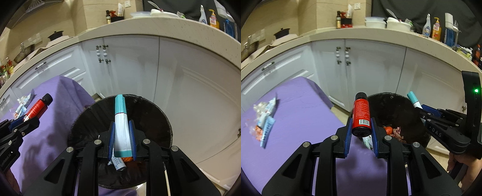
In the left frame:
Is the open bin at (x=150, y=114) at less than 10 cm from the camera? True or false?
false
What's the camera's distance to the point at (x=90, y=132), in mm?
294 mm
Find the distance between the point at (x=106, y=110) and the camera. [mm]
316 mm
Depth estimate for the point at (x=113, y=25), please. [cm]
28.3 cm
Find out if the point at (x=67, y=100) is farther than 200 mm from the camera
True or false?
true
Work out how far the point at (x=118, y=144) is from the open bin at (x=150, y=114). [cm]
19.7 cm
